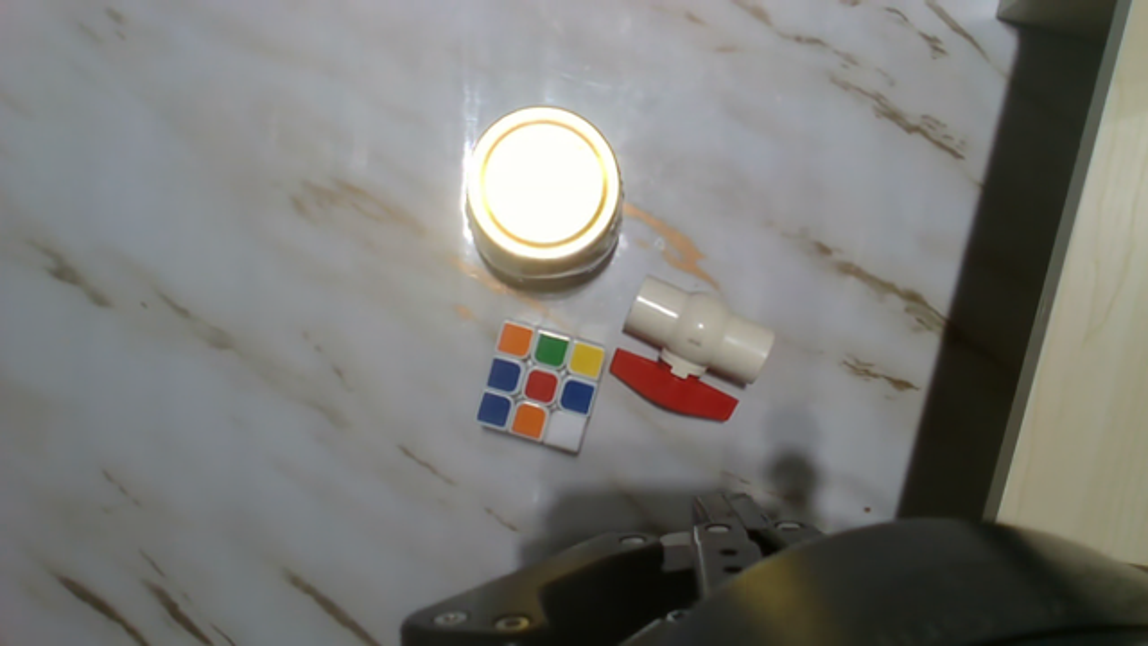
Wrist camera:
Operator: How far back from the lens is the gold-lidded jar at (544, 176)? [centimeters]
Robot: 37.1 cm
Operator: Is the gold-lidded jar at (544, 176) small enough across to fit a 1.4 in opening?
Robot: no
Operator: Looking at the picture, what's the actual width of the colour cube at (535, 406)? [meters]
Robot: 0.053 m
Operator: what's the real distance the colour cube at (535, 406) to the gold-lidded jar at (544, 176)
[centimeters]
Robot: 11.3 cm
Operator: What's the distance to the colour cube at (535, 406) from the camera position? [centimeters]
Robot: 40.3 cm
